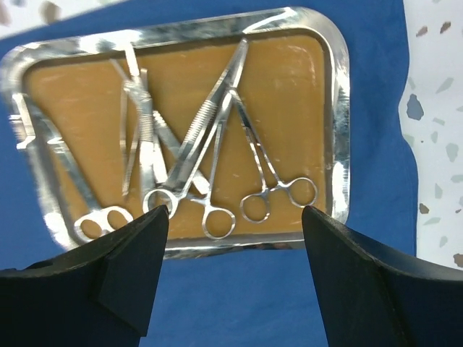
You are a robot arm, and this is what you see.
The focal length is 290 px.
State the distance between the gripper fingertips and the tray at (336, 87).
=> 126 millimetres
